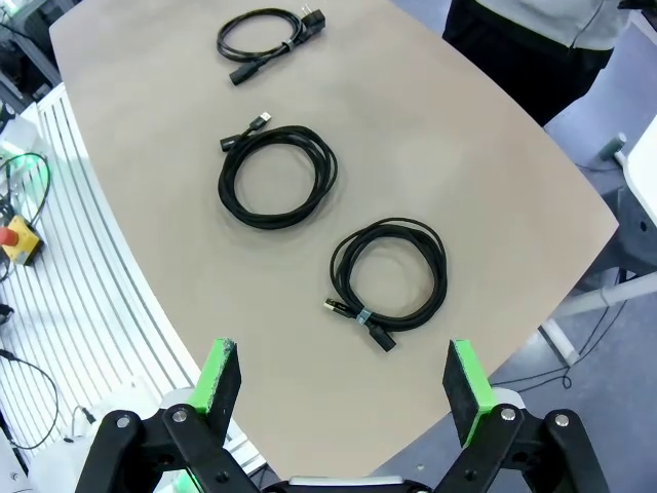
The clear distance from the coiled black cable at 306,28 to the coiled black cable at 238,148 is 3.3 in.
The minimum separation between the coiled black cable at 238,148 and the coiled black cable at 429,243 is 2.0 in.
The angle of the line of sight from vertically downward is 16°.
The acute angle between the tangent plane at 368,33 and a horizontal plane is 0°.
